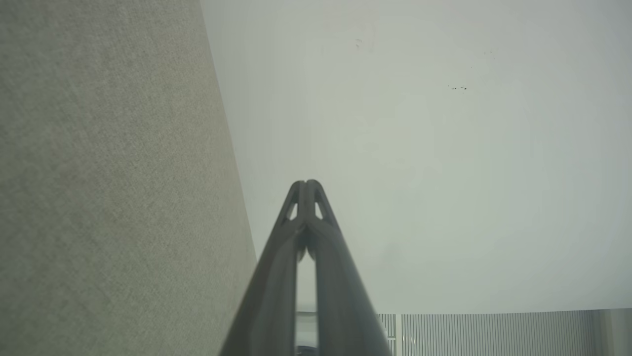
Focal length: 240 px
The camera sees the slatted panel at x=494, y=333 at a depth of 104.0 centimetres.
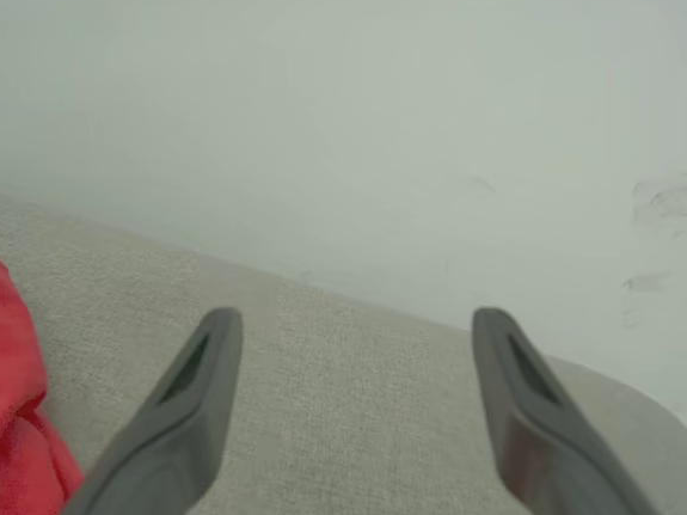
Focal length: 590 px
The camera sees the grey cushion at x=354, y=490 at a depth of 27.2 centimetres.
